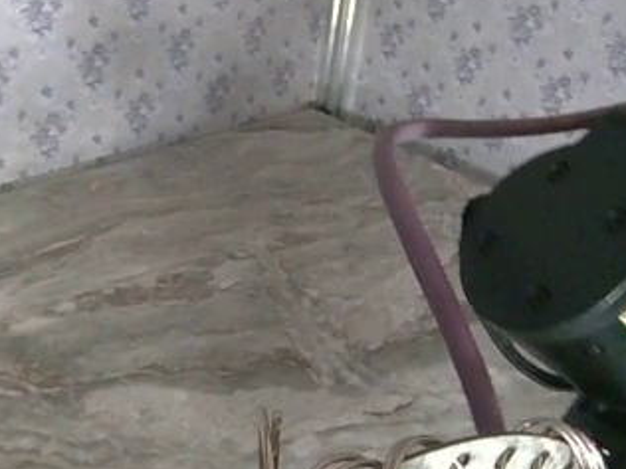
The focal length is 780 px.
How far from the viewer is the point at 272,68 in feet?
3.287

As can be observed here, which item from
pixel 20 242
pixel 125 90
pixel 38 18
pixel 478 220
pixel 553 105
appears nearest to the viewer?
pixel 478 220

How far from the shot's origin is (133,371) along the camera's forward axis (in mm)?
543

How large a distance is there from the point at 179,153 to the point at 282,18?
24.1cm

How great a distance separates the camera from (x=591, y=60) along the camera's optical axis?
85.6cm

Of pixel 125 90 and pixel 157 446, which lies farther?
pixel 125 90

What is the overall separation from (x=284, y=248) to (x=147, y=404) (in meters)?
0.238

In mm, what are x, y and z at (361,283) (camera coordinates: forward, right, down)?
(680, 41, 43)

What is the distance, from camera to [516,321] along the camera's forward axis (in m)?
0.205

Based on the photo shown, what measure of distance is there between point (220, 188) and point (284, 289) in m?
0.190

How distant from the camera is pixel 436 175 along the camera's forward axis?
0.897 meters

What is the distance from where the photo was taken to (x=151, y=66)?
33.68 inches

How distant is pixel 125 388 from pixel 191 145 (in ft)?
1.365

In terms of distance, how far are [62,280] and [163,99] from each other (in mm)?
325

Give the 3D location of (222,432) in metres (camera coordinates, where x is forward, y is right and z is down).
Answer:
(0.504, -0.060, 0.130)

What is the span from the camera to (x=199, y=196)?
0.781 metres

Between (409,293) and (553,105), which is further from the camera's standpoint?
(553,105)

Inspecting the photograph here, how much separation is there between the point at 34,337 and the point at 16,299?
5.2 centimetres

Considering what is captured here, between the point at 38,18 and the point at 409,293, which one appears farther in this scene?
the point at 38,18

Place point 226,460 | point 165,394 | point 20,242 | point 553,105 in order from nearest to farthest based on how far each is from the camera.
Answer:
point 226,460, point 165,394, point 20,242, point 553,105

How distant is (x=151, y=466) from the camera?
1.543 feet

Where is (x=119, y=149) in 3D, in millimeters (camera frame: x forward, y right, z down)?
(870, -220, -97)

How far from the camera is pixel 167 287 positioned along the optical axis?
637 mm
